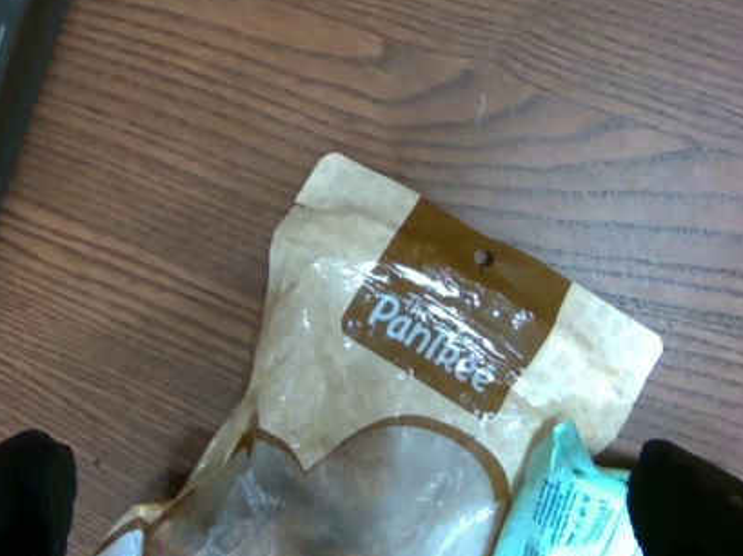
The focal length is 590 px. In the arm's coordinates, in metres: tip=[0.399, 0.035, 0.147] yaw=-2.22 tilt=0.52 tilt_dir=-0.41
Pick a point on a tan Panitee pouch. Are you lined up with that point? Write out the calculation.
Tan Panitee pouch: at (438, 347)
Going straight down, the gripper lands at: (387, 362)
Gap right in the image ~ 0.019 m
Gap up in the image ~ 0.006 m
Image right, in the arm's axes = (cos(yaw), sin(yaw)) = (cos(-2.22), sin(-2.22)) = (-0.605, -0.797)
Image up, in the arm's axes = (-sin(yaw), cos(yaw)) = (0.797, -0.605)
Move = gap right * image right + gap up * image up = 0.019 * (-0.605, -0.797) + 0.006 * (0.797, -0.605) = (-0.007, -0.019) m
Goal = tip + move = (0.399, 0.035) + (-0.007, -0.019) = (0.392, 0.016) m
Length of the move = sqrt((-0.007)**2 + (-0.019)**2) = 0.02025 m
Lined up (within 0.02 m)? 0.02025 >= 0.02, so no
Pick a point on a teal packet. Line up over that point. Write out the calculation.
Teal packet: at (567, 540)
Going straight down, the gripper lands at: (387, 362)
Gap right in the image ~ 0.064 m
Gap up in the image ~ -0.059 m
Image right, in the arm's axes = (cos(yaw), sin(yaw)) = (cos(-2.22), sin(-2.22)) = (-0.605, -0.797)
Image up, in the arm's axes = (-sin(yaw), cos(yaw)) = (0.797, -0.605)
Move = gap right * image right + gap up * image up = 0.064 * (-0.605, -0.797) + (-0.059) * (0.797, -0.605) = (-0.086, -0.015) m
Goal = tip + move = (0.399, 0.035) + (-0.086, -0.015) = (0.313, 0.020) m
Length of the move = sqrt((-0.086)**2 + (-0.015)**2) = 0.087 m
Lined up before the move (within 0.02 m)? 0.087 >= 0.02, so no
